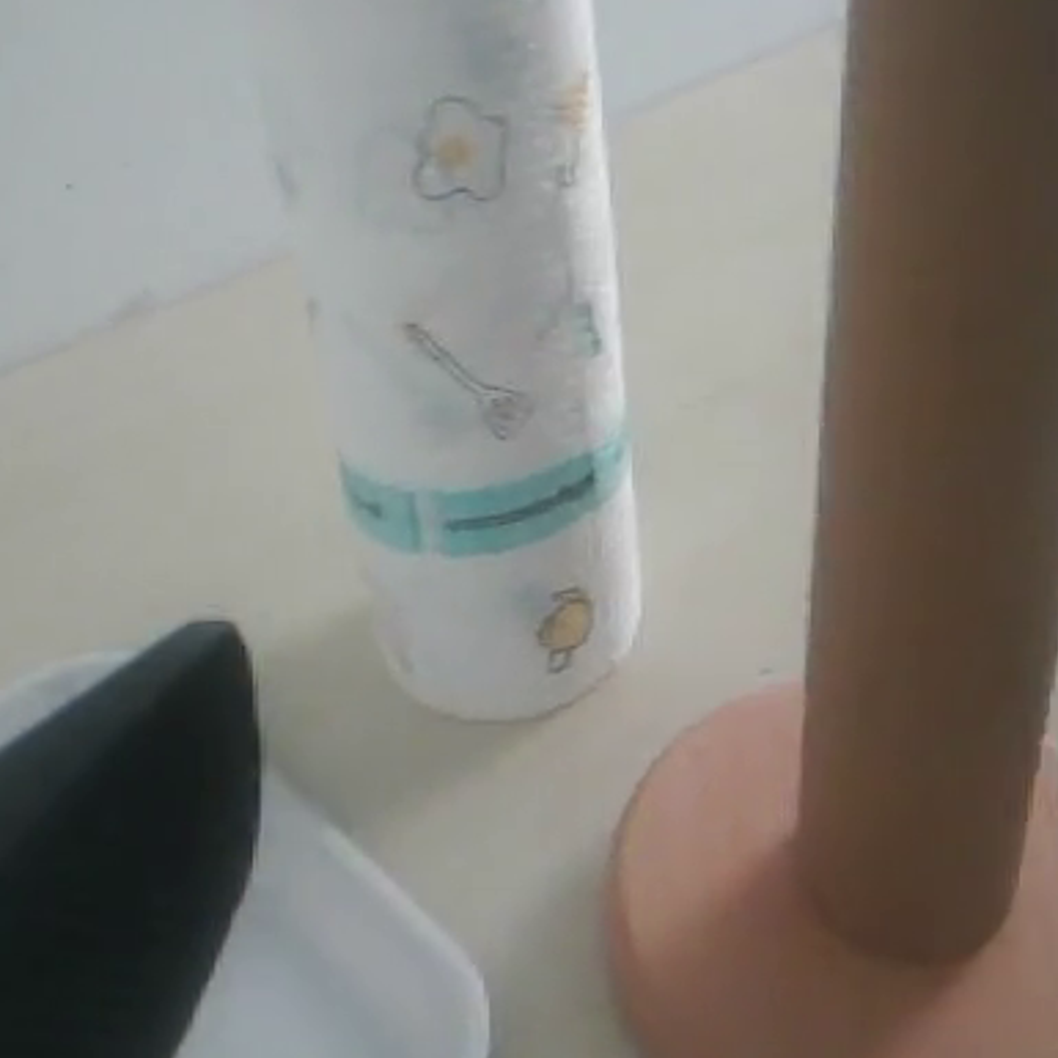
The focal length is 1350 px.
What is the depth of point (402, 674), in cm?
39.7
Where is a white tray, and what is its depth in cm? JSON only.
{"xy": [342, 1020], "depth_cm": 31.1}
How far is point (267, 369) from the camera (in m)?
0.562
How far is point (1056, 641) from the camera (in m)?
0.260
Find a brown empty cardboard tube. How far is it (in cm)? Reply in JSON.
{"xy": [987, 358], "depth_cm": 21.7}
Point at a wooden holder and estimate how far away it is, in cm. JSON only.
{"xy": [836, 990], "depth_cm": 29.1}
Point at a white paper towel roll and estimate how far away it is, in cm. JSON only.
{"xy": [482, 281], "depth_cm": 31.9}
